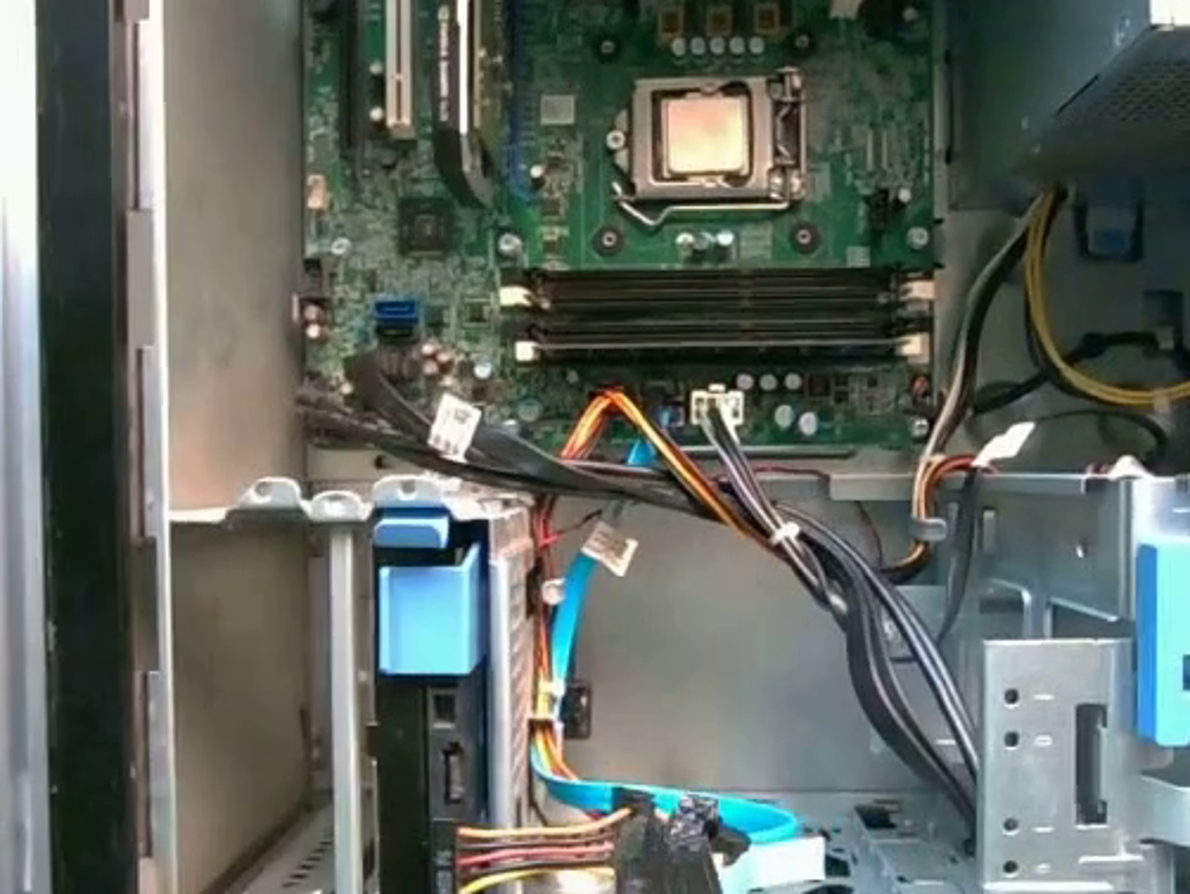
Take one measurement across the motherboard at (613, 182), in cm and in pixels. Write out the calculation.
Physical size ≈ 24.1 cm
Opposite edges: (306, 182), (932, 182)
Apparent size = 932 - 306 = 626 px
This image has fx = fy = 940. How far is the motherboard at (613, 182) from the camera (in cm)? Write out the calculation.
Distance = focal length × physical size / apparent size = 940 × 24.1 / 626 = 36.2 cm
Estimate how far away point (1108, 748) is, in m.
0.215
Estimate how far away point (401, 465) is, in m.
0.382
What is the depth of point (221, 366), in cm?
30.4
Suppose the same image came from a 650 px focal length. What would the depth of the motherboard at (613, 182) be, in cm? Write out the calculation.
Distance = focal length × physical size / apparent size = 650 × 24.1 / 626 = 25.0 cm
